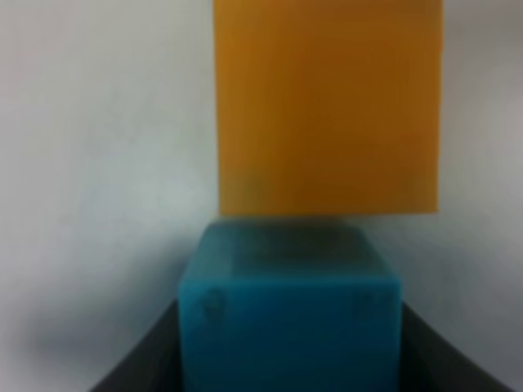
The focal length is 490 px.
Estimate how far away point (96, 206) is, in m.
0.128
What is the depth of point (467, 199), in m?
0.123
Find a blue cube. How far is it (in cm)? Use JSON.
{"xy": [290, 302], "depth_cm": 8.7}
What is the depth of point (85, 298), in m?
0.130
